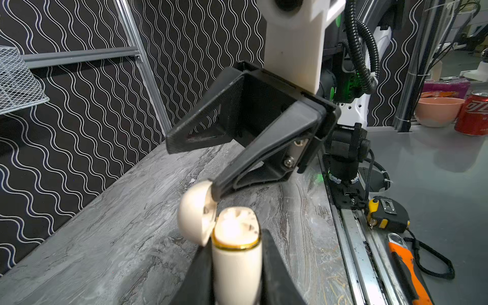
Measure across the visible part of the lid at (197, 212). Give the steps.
Real span ≈ 1.8 cm
Opposite edges: (178, 210), (216, 214)
Apparent span = √((216 - 178)² + (214 - 210)²) = 38 px
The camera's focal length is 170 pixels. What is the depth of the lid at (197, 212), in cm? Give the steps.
Distance from the camera = focal length × real span / apparent span = 170 × 1.8 / 38 = 8.1 cm
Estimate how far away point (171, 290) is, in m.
0.307
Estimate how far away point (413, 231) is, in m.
0.323
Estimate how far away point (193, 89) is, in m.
0.795
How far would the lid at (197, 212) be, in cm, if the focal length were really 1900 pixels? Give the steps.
Distance from the camera = focal length × real span / apparent span = 1900 × 1.8 / 38 = 90.0 cm
